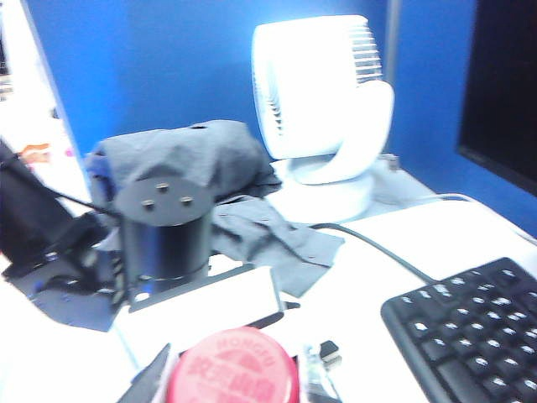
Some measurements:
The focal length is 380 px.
gap between jaw tips and the red cap seen at column 237, row 365? Report lengths in cm. Digits only.
Answer:
0.8
How far does the keyboard seen at column 463, row 331 sit to either side of the jaws? Report lengths in cm.
Answer:
17.3 to the right
Tell me the sideways distance I'd have to cover to line up with the white fan seen at column 325, row 100. Report lengths in cm.
Answer:
6.8 to the right
